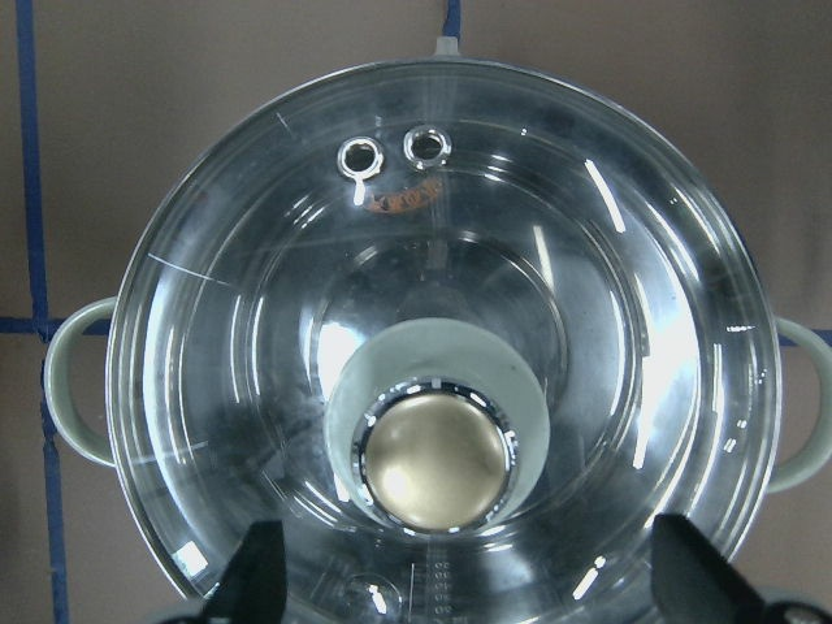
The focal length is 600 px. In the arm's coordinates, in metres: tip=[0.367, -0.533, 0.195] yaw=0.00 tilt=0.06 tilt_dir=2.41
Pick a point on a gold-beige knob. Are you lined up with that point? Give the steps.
Gold-beige knob: pixel (434, 460)
Spot straight below the gripper: (464, 533)
Gap right in the image ≈ -0.008 m
Gap up in the image ≈ 0.021 m
Image right, in the arm's axes = (cos(yaw), sin(yaw)) = (cos(0.00), sin(0.00)) = (1.000, 0.000)
Image up, in the arm's axes = (-sin(yaw), cos(yaw)) = (0.000, 1.000)
Move = gap right × image right + gap up × image up = -0.008 × (1.000, 0.000) + 0.021 × (0.000, 1.000) = (-0.008, 0.021) m
New position = tip + move = (0.367, -0.533) + (-0.008, 0.021) = (0.359, -0.512) m
Distance to move = √((-0.008)² + 0.021²) = 0.022 m
Lined up (within 0.02 m)? 0.022 ≥ 0.02, so no
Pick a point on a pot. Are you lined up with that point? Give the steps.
Pot: pixel (443, 324)
Spot straight below the gripper: (464, 533)
Gap right in the image ≈ -0.005 m
Gap up in the image ≈ 0.054 m
Image right, in the arm's axes = (cos(yaw), sin(yaw)) = (cos(0.00), sin(0.00)) = (1.000, 0.000)
Image up, in the arm's axes = (-sin(yaw), cos(yaw)) = (0.000, 1.000)
Move = gap right × image right + gap up × image up = -0.005 × (1.000, 0.000) + 0.054 × (0.000, 1.000) = (-0.005, 0.054) m
New position = tip + move = (0.367, -0.533) + (-0.005, 0.054) = (0.362, -0.479) m
Distance to move = √((-0.005)² + 0.054²) = 0.054 m
Lined up (within 0.02 m)? 0.054 ≥ 0.02, so no
